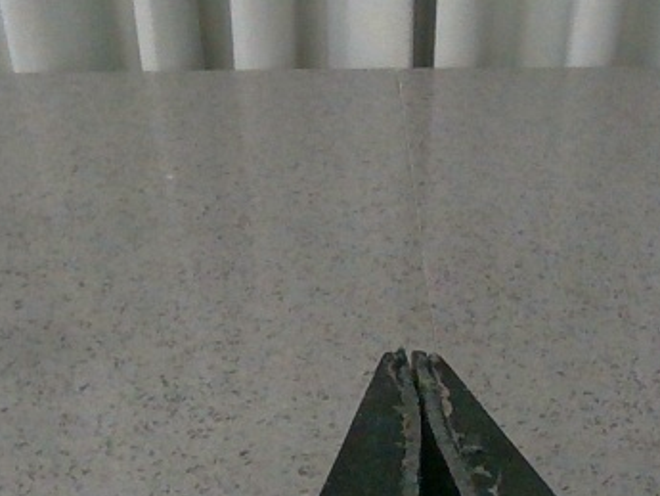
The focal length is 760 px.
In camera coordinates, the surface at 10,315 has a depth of 15 inches.
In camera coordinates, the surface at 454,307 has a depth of 15 inches.
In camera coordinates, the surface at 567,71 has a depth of 26 inches.
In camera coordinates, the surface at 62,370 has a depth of 14 inches.
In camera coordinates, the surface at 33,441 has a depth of 12 inches.
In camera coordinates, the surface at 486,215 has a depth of 18 inches.
